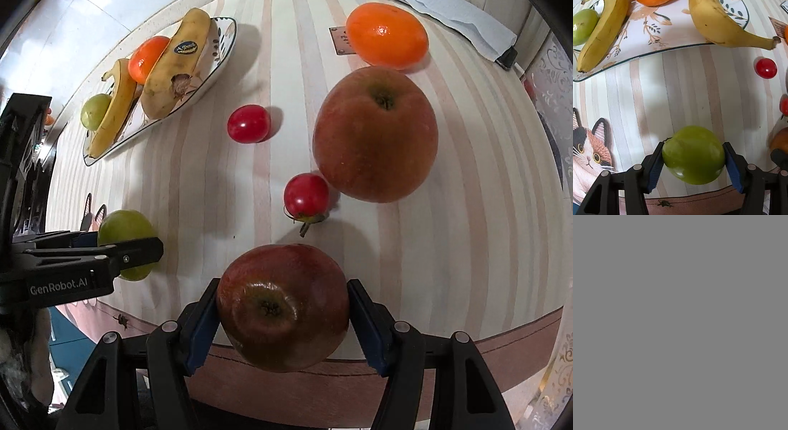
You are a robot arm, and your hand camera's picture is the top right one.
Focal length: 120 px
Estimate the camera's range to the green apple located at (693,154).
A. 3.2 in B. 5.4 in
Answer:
A.
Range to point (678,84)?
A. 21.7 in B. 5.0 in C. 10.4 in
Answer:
B.
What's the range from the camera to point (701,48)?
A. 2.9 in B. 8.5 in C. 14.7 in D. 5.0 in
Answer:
D.
